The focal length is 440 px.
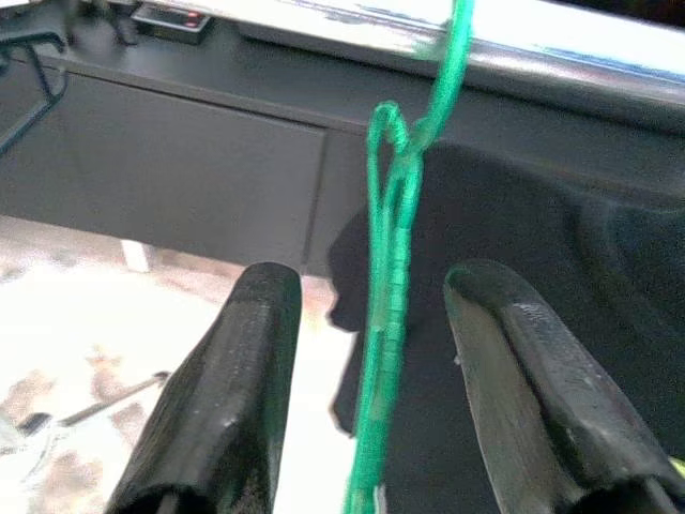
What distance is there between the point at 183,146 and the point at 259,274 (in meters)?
0.561

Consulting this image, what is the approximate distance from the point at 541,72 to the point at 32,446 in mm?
592

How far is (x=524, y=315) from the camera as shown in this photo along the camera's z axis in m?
0.071

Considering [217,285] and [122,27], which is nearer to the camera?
[122,27]

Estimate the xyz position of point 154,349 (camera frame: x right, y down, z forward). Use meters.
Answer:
(-0.396, 0.190, 0.893)

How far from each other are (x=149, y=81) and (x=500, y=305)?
590 millimetres

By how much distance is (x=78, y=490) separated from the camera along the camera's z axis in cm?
72.8

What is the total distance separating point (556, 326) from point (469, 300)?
19 millimetres

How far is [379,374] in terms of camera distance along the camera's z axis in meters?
0.123

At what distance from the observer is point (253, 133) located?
1.822ft

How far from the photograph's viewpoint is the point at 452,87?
113 mm

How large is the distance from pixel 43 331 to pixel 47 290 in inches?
3.88

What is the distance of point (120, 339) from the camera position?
0.895 meters

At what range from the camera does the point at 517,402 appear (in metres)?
0.065

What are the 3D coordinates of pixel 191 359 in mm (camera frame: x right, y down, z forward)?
(-23, 15, 65)

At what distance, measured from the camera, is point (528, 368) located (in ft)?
0.205

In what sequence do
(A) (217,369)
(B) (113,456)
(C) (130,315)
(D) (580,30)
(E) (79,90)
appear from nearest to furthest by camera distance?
(A) (217,369) < (D) (580,30) < (E) (79,90) < (B) (113,456) < (C) (130,315)

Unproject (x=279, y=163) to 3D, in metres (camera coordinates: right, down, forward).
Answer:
(-0.091, -0.127, 0.589)

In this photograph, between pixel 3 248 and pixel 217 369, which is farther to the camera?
pixel 3 248

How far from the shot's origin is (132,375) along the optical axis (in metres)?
0.856

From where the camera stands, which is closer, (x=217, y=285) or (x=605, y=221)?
(x=605, y=221)

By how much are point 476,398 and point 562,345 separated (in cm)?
2.4

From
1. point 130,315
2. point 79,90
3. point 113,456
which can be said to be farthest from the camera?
point 130,315
